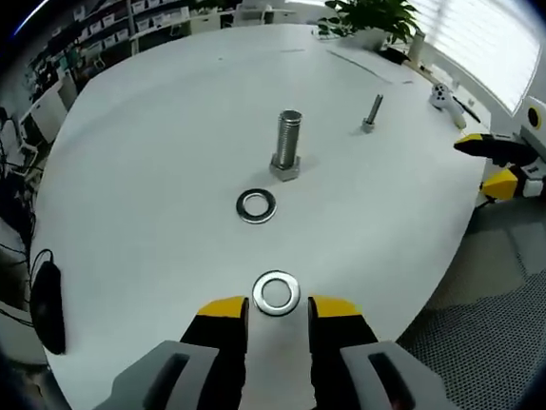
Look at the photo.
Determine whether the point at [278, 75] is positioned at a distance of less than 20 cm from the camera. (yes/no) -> No.
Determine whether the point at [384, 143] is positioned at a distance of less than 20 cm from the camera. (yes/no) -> No.
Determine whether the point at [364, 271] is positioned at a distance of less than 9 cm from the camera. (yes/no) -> No.
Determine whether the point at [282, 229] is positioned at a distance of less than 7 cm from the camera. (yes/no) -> No.
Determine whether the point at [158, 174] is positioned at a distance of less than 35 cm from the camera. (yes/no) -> Yes.
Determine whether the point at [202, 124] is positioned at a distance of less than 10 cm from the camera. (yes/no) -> No.
